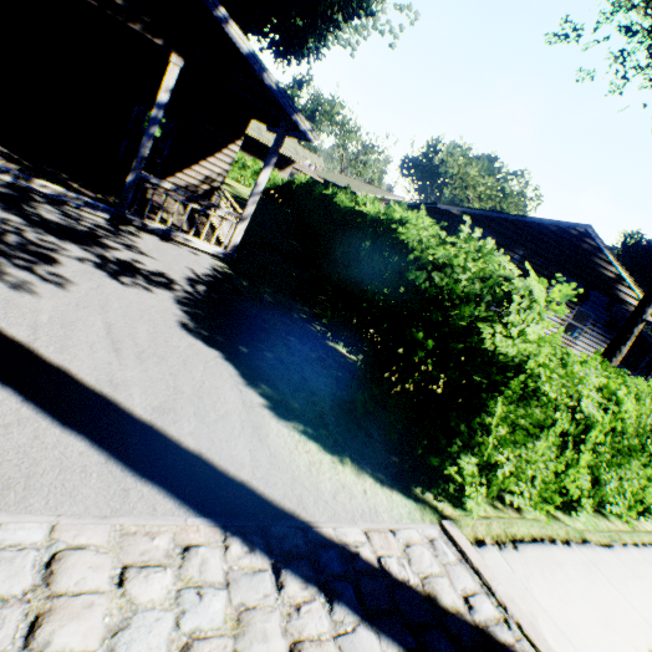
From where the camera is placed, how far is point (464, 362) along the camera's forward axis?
4.52 m

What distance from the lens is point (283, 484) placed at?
393cm

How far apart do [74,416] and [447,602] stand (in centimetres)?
356

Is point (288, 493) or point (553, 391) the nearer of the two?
point (288, 493)

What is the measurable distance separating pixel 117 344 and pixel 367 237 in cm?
490

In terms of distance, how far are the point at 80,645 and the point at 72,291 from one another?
13.9 ft

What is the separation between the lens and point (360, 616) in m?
3.04

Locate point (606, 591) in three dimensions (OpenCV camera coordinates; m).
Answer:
(3.28, 3.07, 4.69)

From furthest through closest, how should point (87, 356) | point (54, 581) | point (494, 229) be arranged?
point (494, 229) > point (87, 356) > point (54, 581)

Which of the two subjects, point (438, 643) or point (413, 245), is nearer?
point (438, 643)

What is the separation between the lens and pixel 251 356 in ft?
19.8

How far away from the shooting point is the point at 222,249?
9.91m

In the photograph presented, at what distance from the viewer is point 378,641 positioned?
9.59 ft

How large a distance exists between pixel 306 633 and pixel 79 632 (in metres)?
1.34

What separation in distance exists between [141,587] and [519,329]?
4.19m

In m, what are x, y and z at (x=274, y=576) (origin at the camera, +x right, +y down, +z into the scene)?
(-0.36, 1.80, 3.02)

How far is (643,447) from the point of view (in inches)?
244

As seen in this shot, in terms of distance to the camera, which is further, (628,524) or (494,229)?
(494,229)

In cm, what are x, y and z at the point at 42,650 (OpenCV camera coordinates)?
(-137, 157, 210)

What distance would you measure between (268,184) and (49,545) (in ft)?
115

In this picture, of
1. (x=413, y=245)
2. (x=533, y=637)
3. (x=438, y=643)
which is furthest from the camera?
(x=413, y=245)

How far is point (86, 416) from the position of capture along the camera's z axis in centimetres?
356

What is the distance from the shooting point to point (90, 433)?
3.42 meters
